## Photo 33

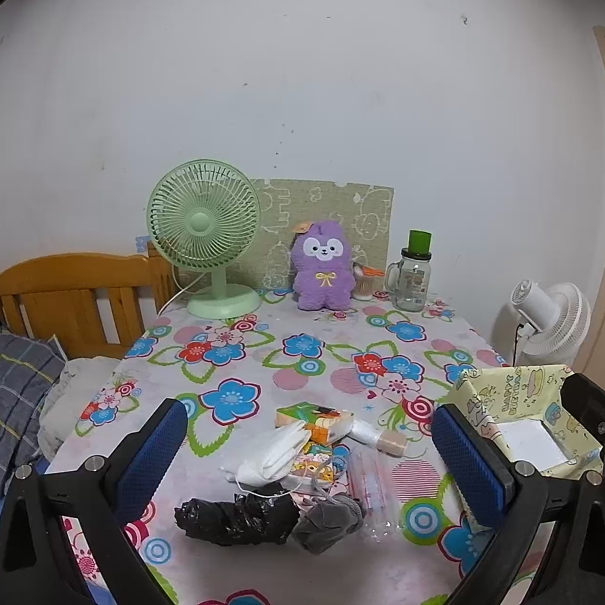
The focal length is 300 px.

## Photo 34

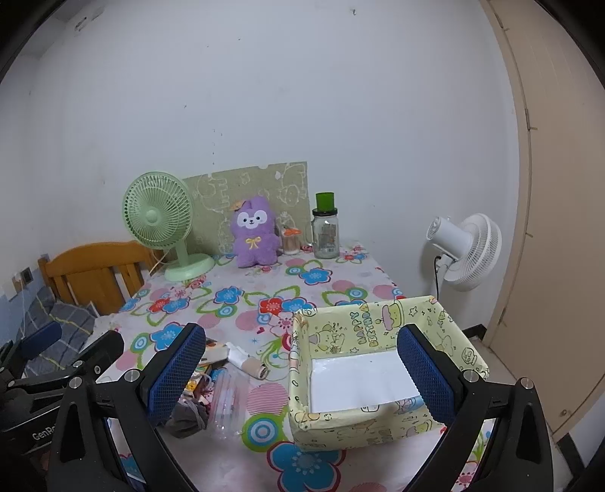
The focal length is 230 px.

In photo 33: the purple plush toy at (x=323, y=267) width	14.0 cm
